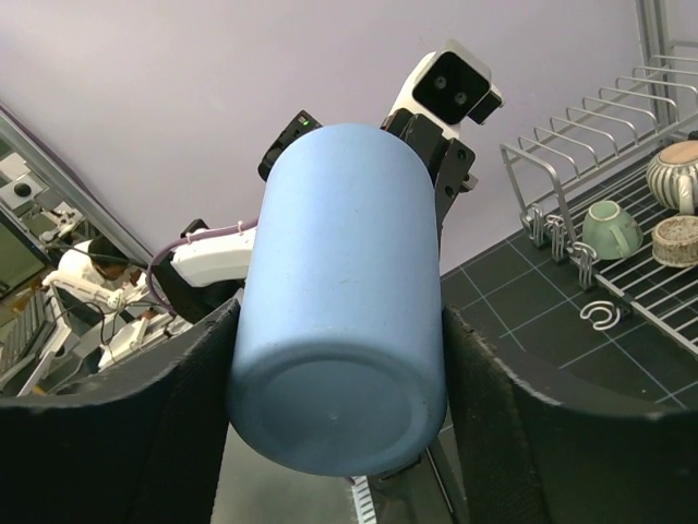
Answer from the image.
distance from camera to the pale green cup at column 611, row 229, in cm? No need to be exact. ~63 centimetres
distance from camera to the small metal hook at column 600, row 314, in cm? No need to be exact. ~58 centimetres
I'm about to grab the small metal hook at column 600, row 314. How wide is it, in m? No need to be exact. ~0.05 metres
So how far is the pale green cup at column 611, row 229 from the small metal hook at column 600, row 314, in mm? ~140 millimetres
